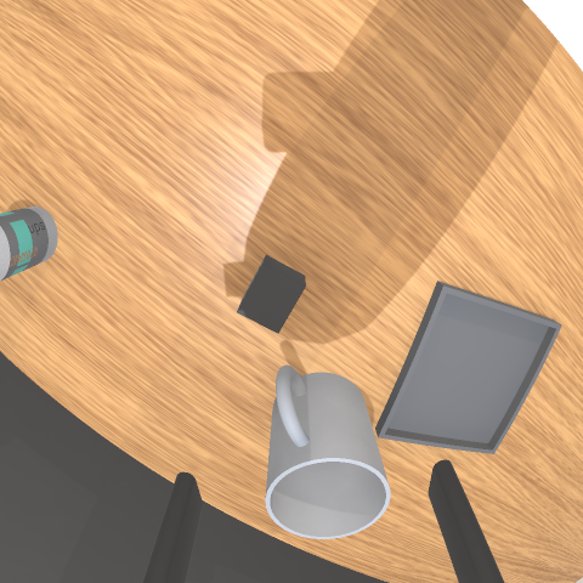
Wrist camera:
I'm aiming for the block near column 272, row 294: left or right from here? left
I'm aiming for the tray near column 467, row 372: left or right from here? right
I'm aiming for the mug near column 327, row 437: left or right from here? right
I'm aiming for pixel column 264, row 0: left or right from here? left
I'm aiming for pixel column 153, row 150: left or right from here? left
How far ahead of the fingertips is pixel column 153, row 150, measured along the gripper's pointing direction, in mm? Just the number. 210
